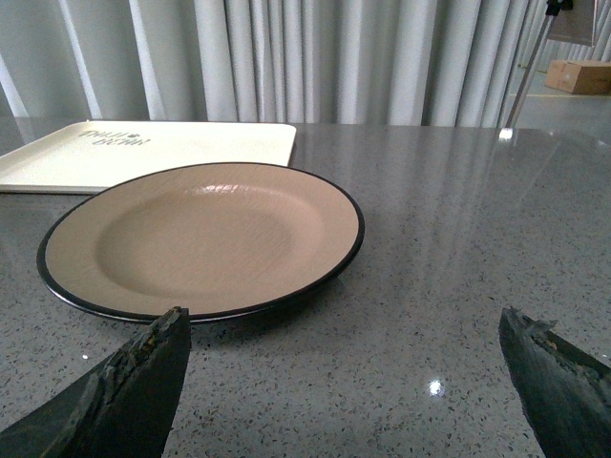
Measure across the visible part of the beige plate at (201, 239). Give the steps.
Actual size ≈ 21.2 cm
Opposite edges: (38, 270), (362, 217)
Apparent size = √((362 − 38)² + (270 − 217)²) = 328 px
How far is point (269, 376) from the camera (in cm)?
21.6
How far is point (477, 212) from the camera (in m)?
0.402
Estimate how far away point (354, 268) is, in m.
0.310
